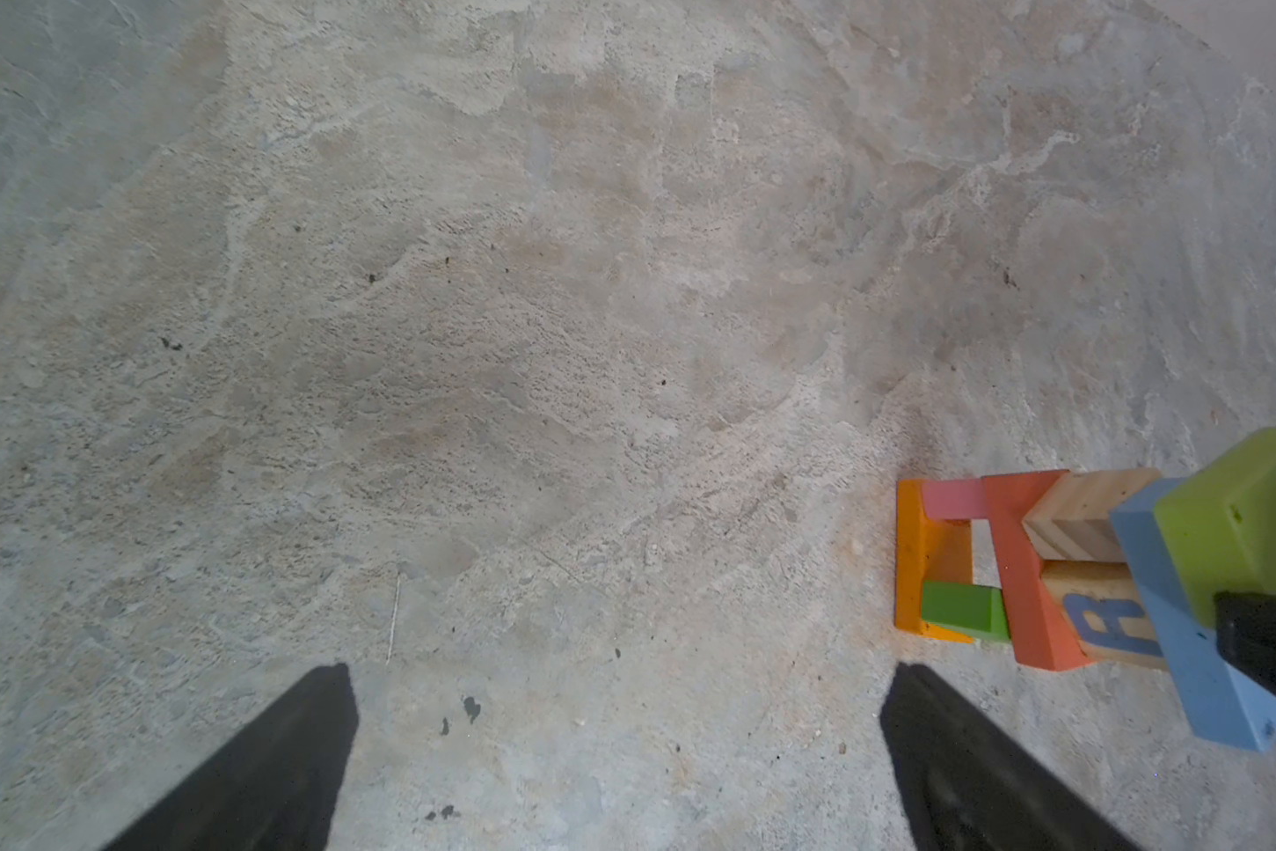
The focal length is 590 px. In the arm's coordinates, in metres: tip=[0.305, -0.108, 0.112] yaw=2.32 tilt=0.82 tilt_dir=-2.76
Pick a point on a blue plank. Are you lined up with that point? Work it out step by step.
Blue plank: pixel (1184, 619)
Spot straight below the gripper: (492, 621)
Gap right in the image: about 0.168 m
Gap up in the image: about 0.003 m
Image right, in the arm's axes = (cos(yaw), sin(yaw)) = (cos(2.32), sin(2.32)) = (-0.681, 0.732)
Image up, in the arm's axes = (-sin(yaw), cos(yaw)) = (-0.732, -0.681)
Move = gap right * image right + gap up * image up = 0.168 * (-0.681, 0.732) + 0.003 * (-0.732, -0.681) = (-0.117, 0.121) m
New position = tip + move = (0.305, -0.108) + (-0.117, 0.121) = (0.188, 0.013) m
Distance to move = sqrt((-0.117)^2 + 0.121^2) = 0.168 m
Lined up (within 0.02 m)? 0.168 >= 0.02, so no
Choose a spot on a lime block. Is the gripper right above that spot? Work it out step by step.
Lime block: pixel (1257, 517)
Spot straight below the gripper: (492, 621)
Gap right in the image: about 0.153 m
Gap up in the image: about 0.027 m
Image right, in the arm's axes = (cos(yaw), sin(yaw)) = (cos(2.32), sin(2.32)) = (-0.681, 0.732)
Image up, in the arm's axes = (-sin(yaw), cos(yaw)) = (-0.732, -0.681)
Move = gap right * image right + gap up * image up = 0.153 * (-0.681, 0.732) + 0.027 * (-0.732, -0.681) = (-0.124, 0.094) m
New position = tip + move = (0.305, -0.108) + (-0.124, 0.094) = (0.181, -0.014) m
Distance to move = sqrt((-0.124)^2 + 0.094^2) = 0.156 m
Lined up (within 0.02 m)? 0.156 >= 0.02, so no
